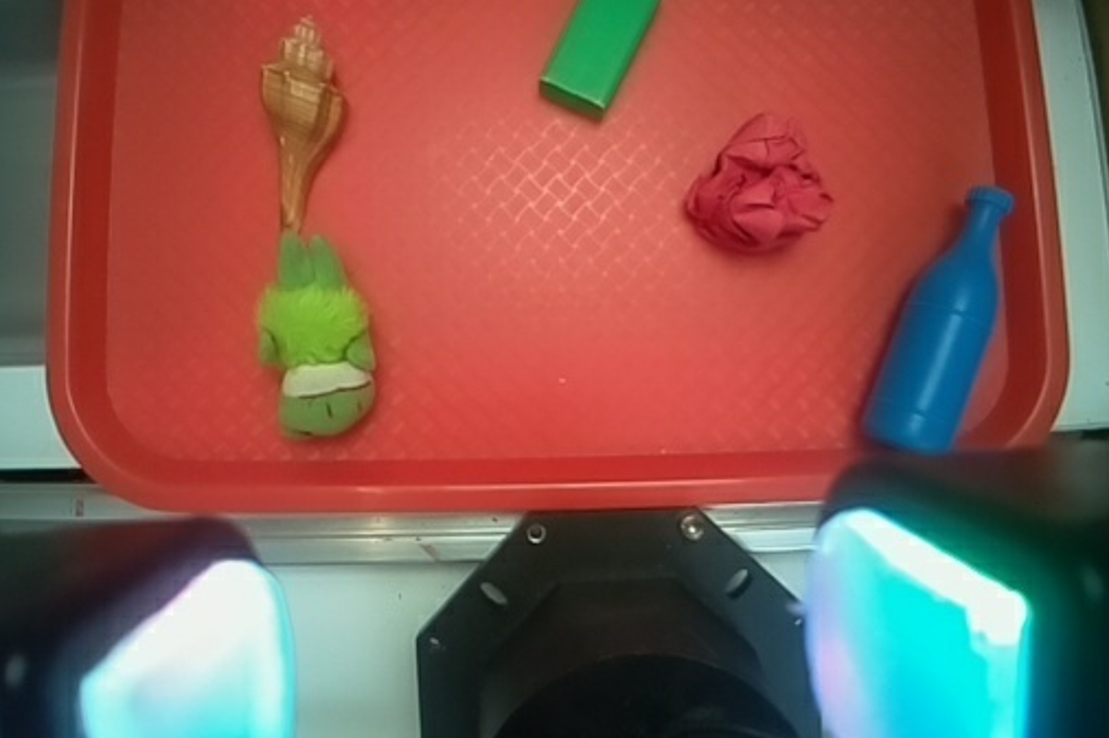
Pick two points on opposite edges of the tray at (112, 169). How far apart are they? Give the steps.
Physical size: about 41.3 cm
Edge pixels: (56, 158), (1046, 140)
Apparent size = sqrt((1046 - 56)^2 + (158 - 140)^2) = 990 px
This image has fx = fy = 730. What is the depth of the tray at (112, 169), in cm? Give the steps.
Depth = focal length * physical size / apparent size = 730 * 41.3 / 990 = 30.5 cm
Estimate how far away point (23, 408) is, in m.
0.295
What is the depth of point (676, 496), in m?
0.283
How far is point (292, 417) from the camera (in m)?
0.275
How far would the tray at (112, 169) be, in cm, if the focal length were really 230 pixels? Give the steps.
Depth = focal length * physical size / apparent size = 230 * 41.3 / 990 = 9.6 cm
